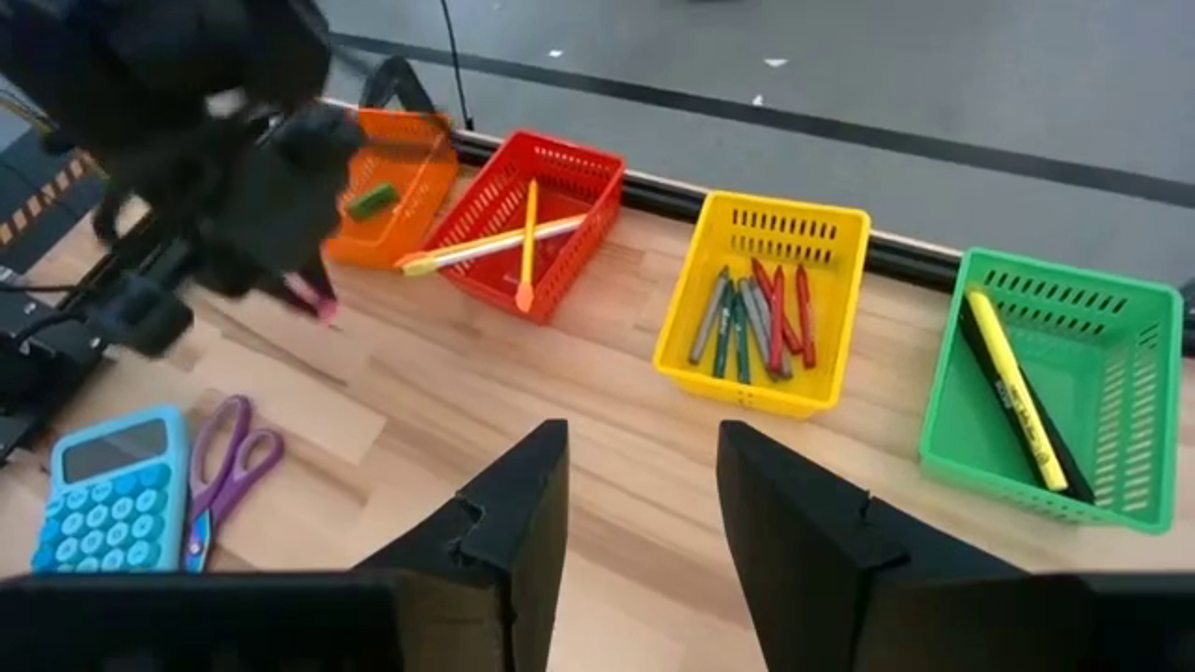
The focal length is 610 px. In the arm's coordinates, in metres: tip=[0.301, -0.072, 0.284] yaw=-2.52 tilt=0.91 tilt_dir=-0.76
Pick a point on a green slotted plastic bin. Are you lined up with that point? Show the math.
Green slotted plastic bin: pixel (1052, 391)
Going straight down, the gripper lands at: (725, 617)
Gap right in the picture ~ 0.220 m
Gap up in the picture ~ 0.128 m
Picture right, in the arm's axes = (cos(yaw), sin(yaw)) = (cos(-2.52), sin(-2.52)) = (-0.813, -0.582)
Picture up, in the arm's axes = (-sin(yaw), cos(yaw)) = (0.582, -0.813)
Move = gap right * picture right + gap up * picture up = 0.220 * (-0.813, -0.582) + 0.128 * (0.582, -0.813) = (-0.104, -0.232) m
Target = tip + move = (0.301, -0.072) + (-0.104, -0.232) = (0.197, -0.304) m
Length of the move = sqrt((-0.104)**2 + (-0.232)**2) = 0.254 m
Lined up (within 0.02 m)? 0.254 >= 0.02, so no
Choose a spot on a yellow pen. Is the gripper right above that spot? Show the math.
Yellow pen: pixel (1011, 389)
Going straight down, the gripper lands at: (725, 617)
Gap right in the picture ~ 0.184 m
Gap up in the picture ~ 0.120 m
Picture right, in the arm's axes = (cos(yaw), sin(yaw)) = (cos(-2.52), sin(-2.52)) = (-0.813, -0.582)
Picture up, in the arm's axes = (-sin(yaw), cos(yaw)) = (0.582, -0.813)
Move = gap right * picture right + gap up * picture up = 0.184 * (-0.813, -0.582) + 0.120 * (0.582, -0.813) = (-0.080, -0.205) m
Target = tip + move = (0.301, -0.072) + (-0.080, -0.205) = (0.221, -0.277) m
Length of the move = sqrt((-0.080)**2 + (-0.205)**2) = 0.220 m
Lined up (within 0.02 m)? 0.220 >= 0.02, so no
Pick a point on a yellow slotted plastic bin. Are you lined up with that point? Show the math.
Yellow slotted plastic bin: pixel (766, 280)
Going straight down, the gripper lands at: (725, 617)
Gap right in the picture ~ 0.054 m
Gap up in the picture ~ 0.232 m
Picture right, in the arm's axes = (cos(yaw), sin(yaw)) = (cos(-2.52), sin(-2.52)) = (-0.813, -0.582)
Picture up, in the arm's axes = (-sin(yaw), cos(yaw)) = (0.582, -0.813)
Move = gap right * picture right + gap up * picture up = 0.054 * (-0.813, -0.582) + 0.232 * (0.582, -0.813) = (0.091, -0.220) m
Target = tip + move = (0.301, -0.072) + (0.091, -0.220) = (0.392, -0.292) m
Length of the move = sqrt(0.091**2 + (-0.220)**2) = 0.238 m
Lined up (within 0.02 m)? 0.238 >= 0.02, so no
